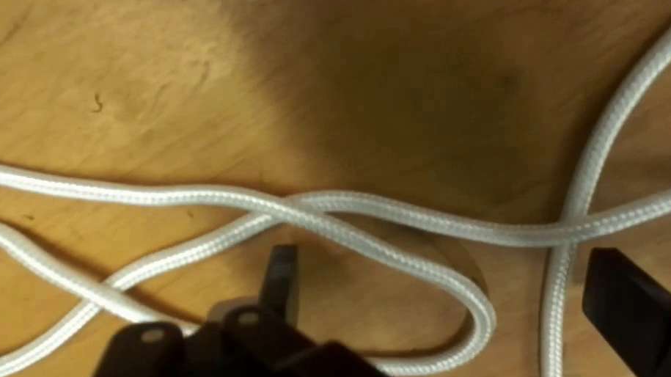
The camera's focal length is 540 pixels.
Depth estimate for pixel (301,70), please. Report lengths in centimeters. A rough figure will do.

Somewhere near 15 cm.

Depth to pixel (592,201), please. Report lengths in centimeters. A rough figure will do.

That's 16 cm.

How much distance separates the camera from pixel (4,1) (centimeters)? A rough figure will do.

Roughly 15 cm from the viewpoint.

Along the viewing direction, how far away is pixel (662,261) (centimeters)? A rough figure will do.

I'd estimate 16 cm.

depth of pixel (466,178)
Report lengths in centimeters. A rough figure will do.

Pixel (466,178) sits about 16 cm away.

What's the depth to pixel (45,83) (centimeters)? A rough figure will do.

Pixel (45,83) sits about 16 cm away.

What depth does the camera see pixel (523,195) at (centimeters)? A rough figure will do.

It's about 16 cm away.

